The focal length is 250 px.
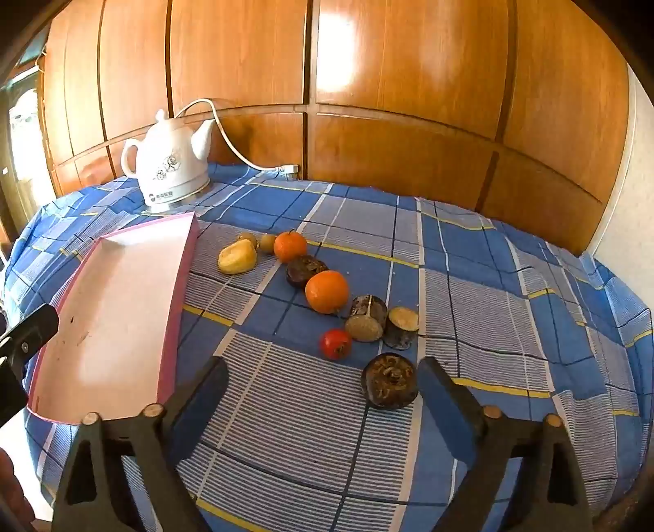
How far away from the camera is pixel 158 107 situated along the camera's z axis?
43.9cm

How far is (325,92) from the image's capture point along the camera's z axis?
0.379 metres

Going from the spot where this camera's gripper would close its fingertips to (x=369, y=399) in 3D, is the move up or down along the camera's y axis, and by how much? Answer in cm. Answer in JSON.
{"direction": "down", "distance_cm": 4.8}

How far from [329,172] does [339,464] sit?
0.510 metres

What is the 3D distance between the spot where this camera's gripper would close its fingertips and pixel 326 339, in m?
0.072

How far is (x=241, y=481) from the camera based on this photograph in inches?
4.95

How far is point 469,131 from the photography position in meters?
0.353

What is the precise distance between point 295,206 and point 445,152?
31.3 centimetres

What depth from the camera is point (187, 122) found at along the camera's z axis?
18.37 inches

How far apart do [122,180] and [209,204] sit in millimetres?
538

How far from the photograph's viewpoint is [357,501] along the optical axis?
0.120 metres

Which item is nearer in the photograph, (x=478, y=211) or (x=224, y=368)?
(x=224, y=368)

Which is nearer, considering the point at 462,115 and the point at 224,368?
the point at 224,368

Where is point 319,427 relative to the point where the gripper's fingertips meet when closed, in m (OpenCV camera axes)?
(-0.003, 0.066, 0.033)

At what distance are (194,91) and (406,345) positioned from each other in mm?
669

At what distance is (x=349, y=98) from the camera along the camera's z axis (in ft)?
1.241

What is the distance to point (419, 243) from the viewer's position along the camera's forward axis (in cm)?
34.3

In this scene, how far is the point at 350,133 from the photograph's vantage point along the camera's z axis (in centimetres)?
42.9

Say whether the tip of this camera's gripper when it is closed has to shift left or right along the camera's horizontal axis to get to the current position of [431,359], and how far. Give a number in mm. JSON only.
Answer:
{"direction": "right", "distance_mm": 48}

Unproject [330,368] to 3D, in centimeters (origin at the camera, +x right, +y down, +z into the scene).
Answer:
(0.7, 6.8, 20.1)

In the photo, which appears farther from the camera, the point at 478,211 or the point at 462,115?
the point at 478,211

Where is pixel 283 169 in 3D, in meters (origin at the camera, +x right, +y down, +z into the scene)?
(-0.081, -0.242, 0.480)

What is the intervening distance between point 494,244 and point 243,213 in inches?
16.58

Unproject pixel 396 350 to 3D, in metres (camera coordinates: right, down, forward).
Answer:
(0.067, 0.059, 0.216)

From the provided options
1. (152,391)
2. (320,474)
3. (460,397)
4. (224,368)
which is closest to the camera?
(460,397)

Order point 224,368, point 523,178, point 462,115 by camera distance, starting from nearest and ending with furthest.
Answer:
point 224,368 → point 462,115 → point 523,178

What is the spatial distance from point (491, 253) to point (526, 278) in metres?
0.076
